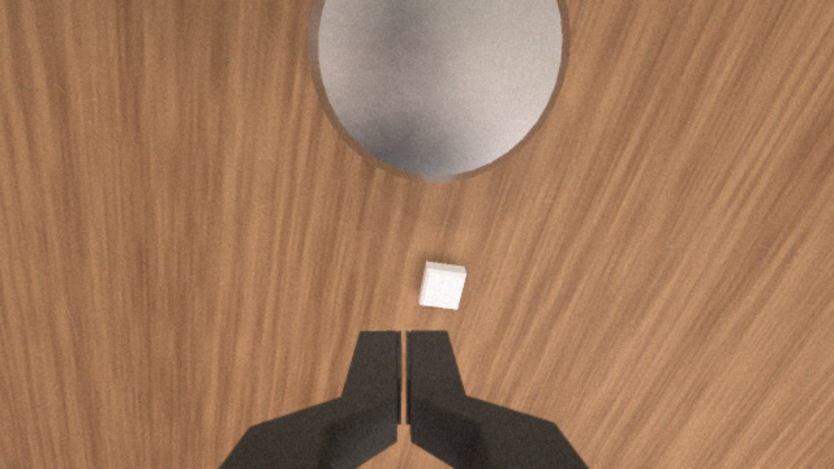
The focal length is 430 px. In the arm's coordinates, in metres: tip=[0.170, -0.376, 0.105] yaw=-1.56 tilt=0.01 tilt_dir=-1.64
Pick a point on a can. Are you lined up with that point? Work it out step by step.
Can: pixel (438, 80)
Spot straight below the gripper: (402, 215)
Offset right in the picture ~ 0.012 m
Offset up in the picture ~ 0.062 m
Picture right, in the arm's axes = (cos(yaw), sin(yaw)) = (cos(-1.56), sin(-1.56)) = (0.011, -1.000)
Picture up, in the arm's axes = (-sin(yaw), cos(yaw)) = (1.000, 0.011)
Move = offset right * picture right + offset up * picture up = 0.012 * (0.011, -1.000) + 0.062 * (1.000, 0.011) = (0.062, -0.011) m
Goal = tip + move = (0.170, -0.376) + (0.062, -0.011) = (0.232, -0.387) m
Length of the move = sqrt(0.062**2 + (-0.011)**2) = 0.063 m
Lined up (within 0.02 m)? 0.063 >= 0.02, so no
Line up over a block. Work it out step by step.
Block: pixel (442, 285)
Spot straight below the gripper: (402, 215)
Offset right in the picture ~ 0.019 m
Offset up in the picture ~ -0.032 m
Picture right, in the arm's axes = (cos(yaw), sin(yaw)) = (cos(-1.56), sin(-1.56)) = (0.011, -1.000)
Picture up, in the arm's axes = (-sin(yaw), cos(yaw)) = (1.000, 0.011)
Move = offset right * picture right + offset up * picture up = 0.019 * (0.011, -1.000) + (-0.032) * (1.000, 0.011) = (-0.032, -0.019) m
Goal = tip + move = (0.170, -0.376) + (-0.032, -0.019) = (0.138, -0.395) m
Length of the move = sqrt((-0.032)**2 + (-0.019)**2) = 0.037 m
Already lined up (within 0.02 m)? 0.037 >= 0.02, so no
